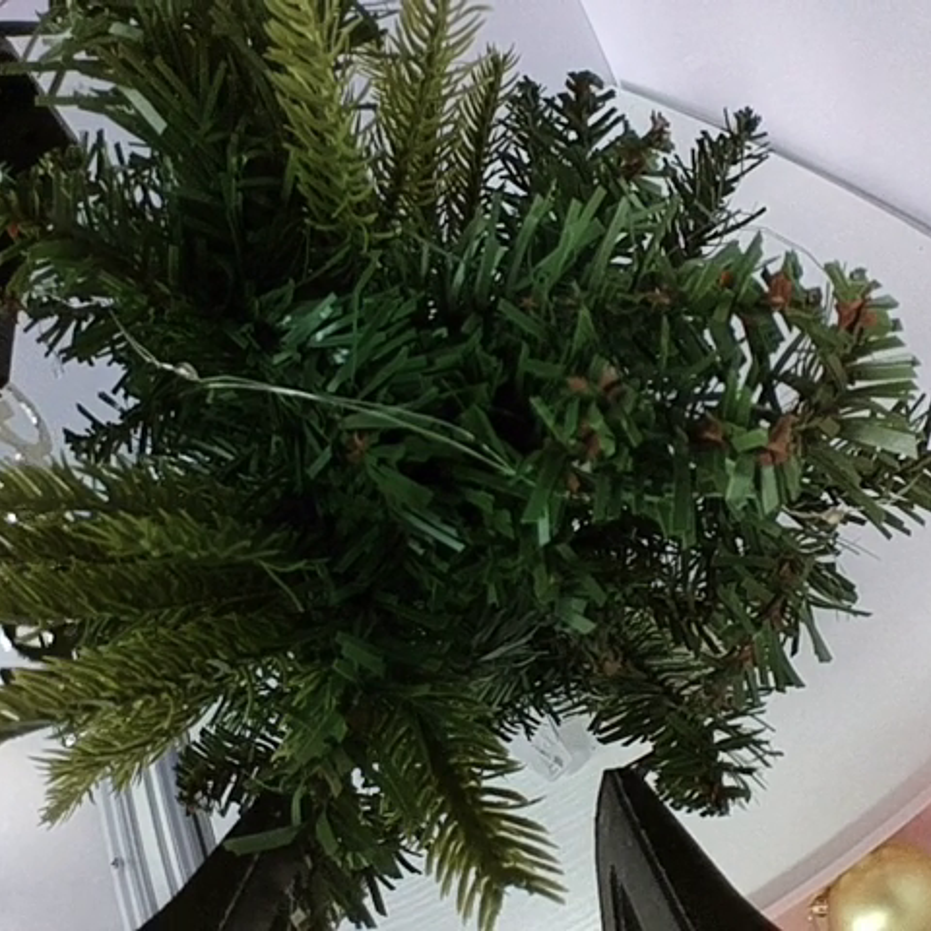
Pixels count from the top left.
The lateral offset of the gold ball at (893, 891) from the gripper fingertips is 0.184 metres right.
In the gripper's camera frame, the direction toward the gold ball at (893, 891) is down.
